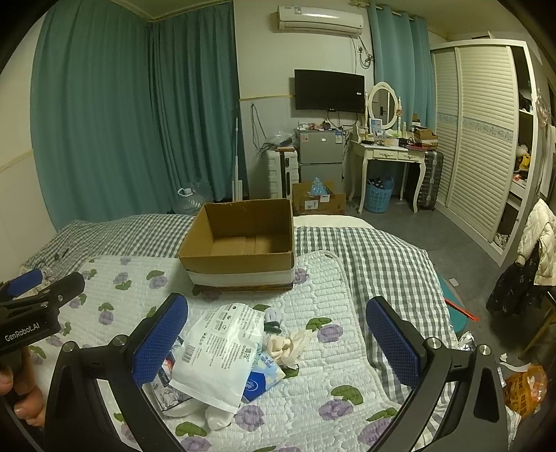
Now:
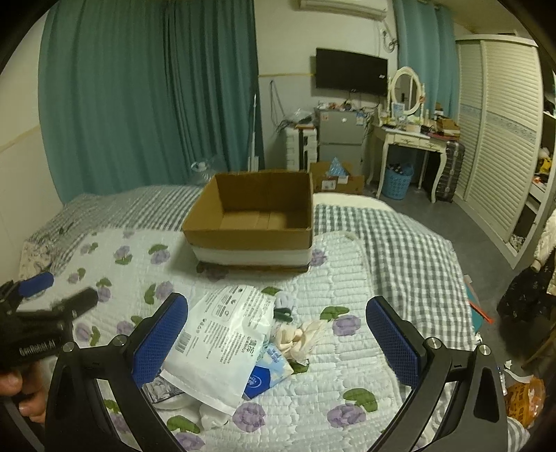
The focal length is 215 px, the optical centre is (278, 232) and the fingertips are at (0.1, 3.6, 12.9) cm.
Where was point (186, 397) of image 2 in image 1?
[193, 402]
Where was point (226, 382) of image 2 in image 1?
[227, 385]
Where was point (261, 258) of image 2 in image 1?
[249, 279]
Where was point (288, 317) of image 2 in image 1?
[278, 329]
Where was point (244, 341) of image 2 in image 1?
[240, 349]
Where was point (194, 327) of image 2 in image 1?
[197, 339]
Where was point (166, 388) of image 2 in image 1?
[175, 395]
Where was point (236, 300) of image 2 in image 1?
[231, 316]
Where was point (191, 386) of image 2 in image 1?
[197, 390]
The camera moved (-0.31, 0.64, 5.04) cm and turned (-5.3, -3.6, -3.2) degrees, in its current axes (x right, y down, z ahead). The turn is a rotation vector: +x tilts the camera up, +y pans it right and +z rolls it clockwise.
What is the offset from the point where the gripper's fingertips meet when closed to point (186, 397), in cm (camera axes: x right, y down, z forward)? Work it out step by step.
Match in image 1: (193, 402)
Lens distortion: too large to triangulate
Depth by eye ≈ 18.8 cm
Right of the camera ≈ -11.3 cm
Down from the camera ≈ 20.2 cm
From the fingertips = (right, down, depth) - fingertips = (-11.3, 20.2, 18.8) - (0.1, 3.6, 12.9) = (-11.4, 16.6, 5.9) cm
Between the fingers? no
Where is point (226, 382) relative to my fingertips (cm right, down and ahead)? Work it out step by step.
Match in image 1: (227, 385)
Lens distortion: too large to triangulate
Depth by eye ≈ 18.5 cm
Right of the camera ≈ -5.6 cm
Down from the camera ≈ 16.1 cm
From the fingertips = (right, down, depth) - fingertips = (-5.6, 16.1, 18.5) - (0.1, 3.6, 12.9) = (-5.7, 12.5, 5.6) cm
Between the fingers? no
